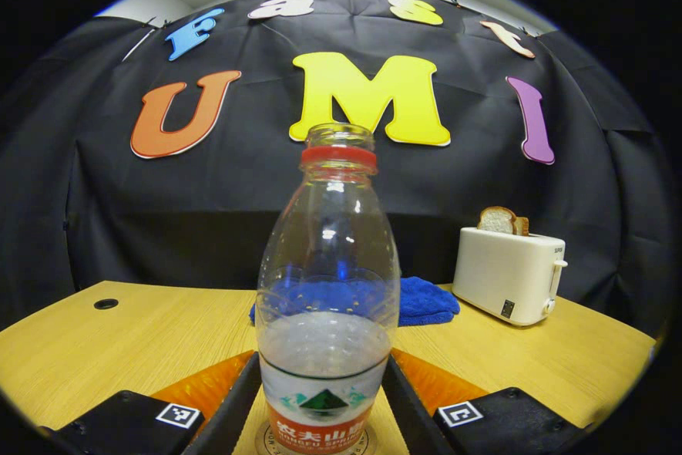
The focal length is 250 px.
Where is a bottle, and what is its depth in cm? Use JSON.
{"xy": [328, 274], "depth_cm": 8.9}
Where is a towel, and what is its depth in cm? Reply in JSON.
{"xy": [428, 304], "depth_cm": 36.3}
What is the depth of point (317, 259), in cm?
9.0
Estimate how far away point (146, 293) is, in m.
0.422
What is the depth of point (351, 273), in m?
0.090
